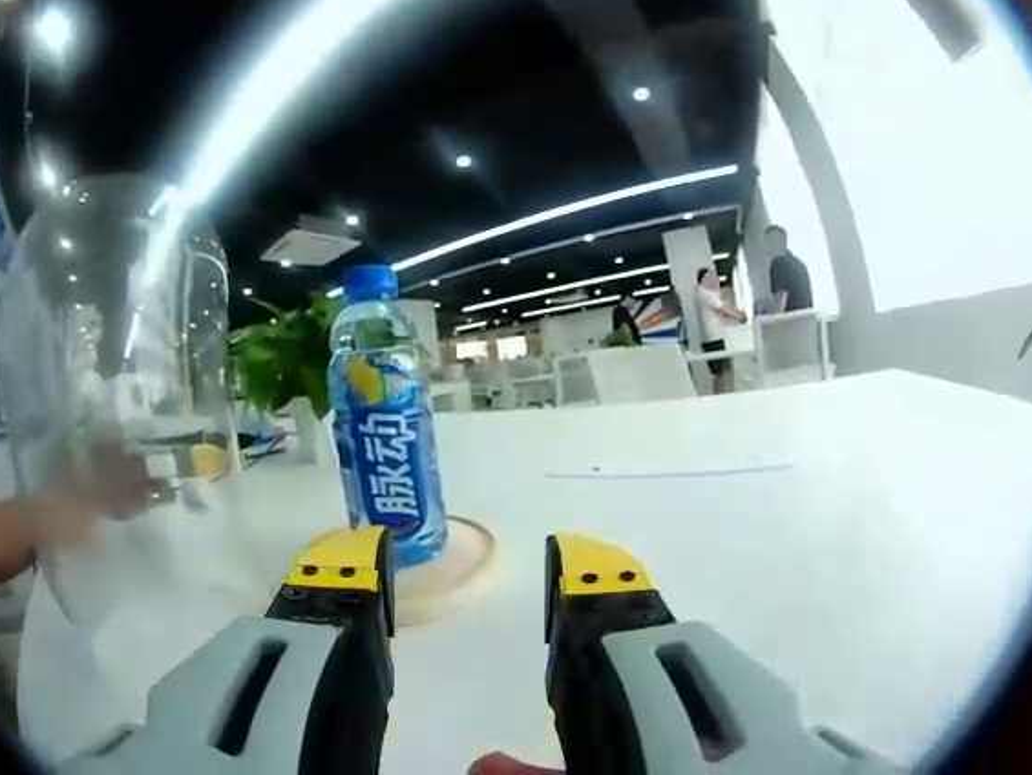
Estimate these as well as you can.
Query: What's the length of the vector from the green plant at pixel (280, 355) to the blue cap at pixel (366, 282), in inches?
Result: About 15.8 in.
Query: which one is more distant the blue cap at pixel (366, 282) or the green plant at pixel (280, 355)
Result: It would be the green plant.
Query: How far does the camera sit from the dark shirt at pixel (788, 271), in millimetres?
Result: 2266 mm, roughly.
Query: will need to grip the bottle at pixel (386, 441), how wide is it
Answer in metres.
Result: Somewhere near 0.064 m.
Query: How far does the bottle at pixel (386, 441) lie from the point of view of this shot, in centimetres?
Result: Around 23.0 cm.
